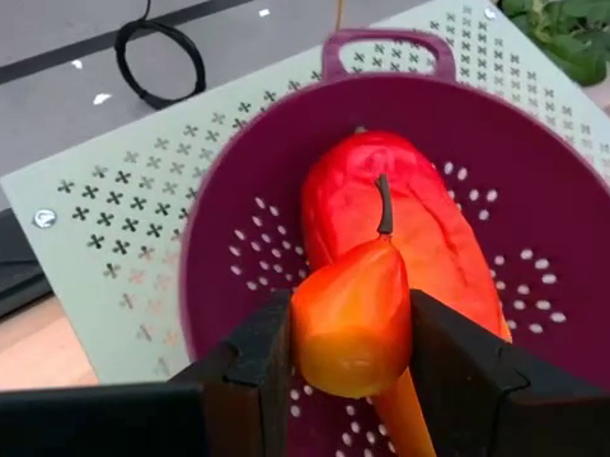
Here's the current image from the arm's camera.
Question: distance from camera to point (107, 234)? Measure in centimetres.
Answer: 18.4 centimetres

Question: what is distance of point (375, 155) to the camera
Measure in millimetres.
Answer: 144 millimetres

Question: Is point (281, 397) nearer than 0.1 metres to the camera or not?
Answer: yep

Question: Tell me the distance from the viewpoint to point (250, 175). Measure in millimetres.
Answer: 144 millimetres

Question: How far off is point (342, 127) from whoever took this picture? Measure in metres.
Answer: 0.157 metres

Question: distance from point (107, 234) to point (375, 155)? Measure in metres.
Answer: 0.123 metres

